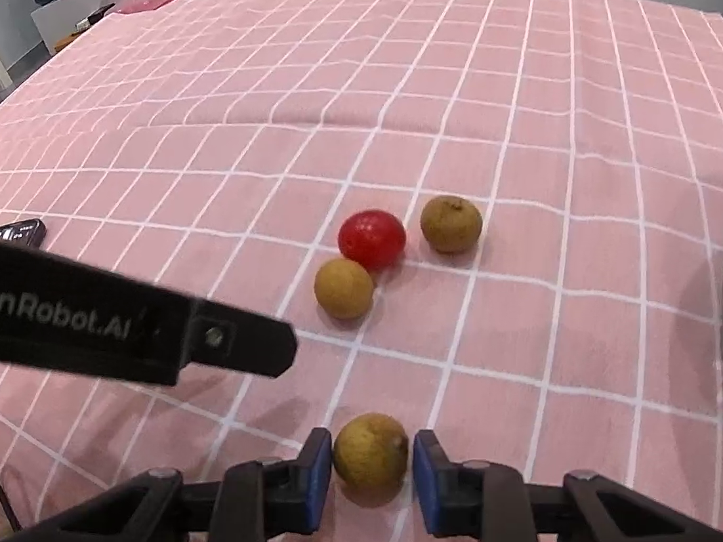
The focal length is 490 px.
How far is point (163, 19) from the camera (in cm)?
51.9
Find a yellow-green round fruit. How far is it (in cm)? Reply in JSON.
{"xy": [342, 283], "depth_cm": 19.3}
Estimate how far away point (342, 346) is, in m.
0.200
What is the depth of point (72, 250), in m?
0.269
